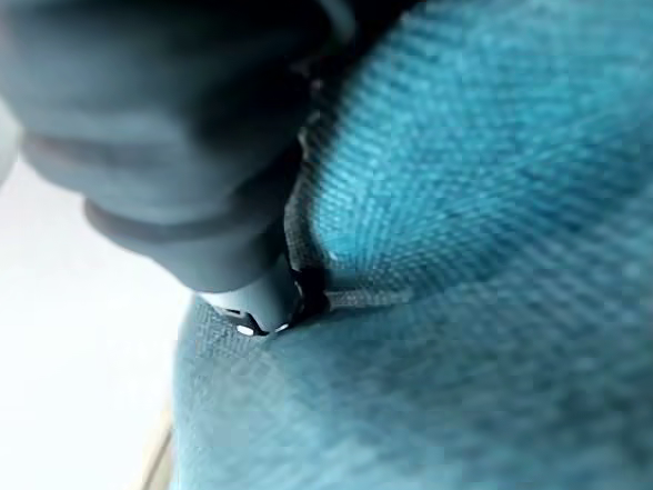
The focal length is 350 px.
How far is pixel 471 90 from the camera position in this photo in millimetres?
67

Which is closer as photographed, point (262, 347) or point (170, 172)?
point (170, 172)

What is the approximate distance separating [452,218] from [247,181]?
0.045m

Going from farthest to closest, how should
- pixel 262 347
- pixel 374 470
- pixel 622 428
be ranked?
pixel 262 347 → pixel 374 470 → pixel 622 428

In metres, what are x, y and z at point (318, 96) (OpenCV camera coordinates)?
(-0.002, -0.029, 0.071)

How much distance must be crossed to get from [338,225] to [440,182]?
25 millimetres

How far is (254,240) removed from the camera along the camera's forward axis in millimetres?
79

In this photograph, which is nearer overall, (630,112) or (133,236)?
(630,112)

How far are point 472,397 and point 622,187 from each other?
0.154 feet

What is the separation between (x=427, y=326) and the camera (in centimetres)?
8.3

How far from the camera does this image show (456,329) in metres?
0.079

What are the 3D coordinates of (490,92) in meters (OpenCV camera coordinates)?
(0.029, -0.027, 0.067)

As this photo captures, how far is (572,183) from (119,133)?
8.7cm

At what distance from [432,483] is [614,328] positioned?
0.140ft

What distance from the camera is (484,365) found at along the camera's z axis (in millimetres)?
70

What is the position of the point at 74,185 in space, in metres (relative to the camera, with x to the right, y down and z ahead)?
(-0.057, -0.014, 0.077)

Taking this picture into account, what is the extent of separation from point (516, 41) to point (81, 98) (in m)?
0.076

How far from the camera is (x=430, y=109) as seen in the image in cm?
6.8

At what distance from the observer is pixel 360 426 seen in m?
0.077

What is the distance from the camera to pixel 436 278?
0.086 metres

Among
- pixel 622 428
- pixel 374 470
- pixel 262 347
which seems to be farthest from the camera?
pixel 262 347

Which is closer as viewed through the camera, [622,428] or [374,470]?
[622,428]

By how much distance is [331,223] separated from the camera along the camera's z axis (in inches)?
3.47
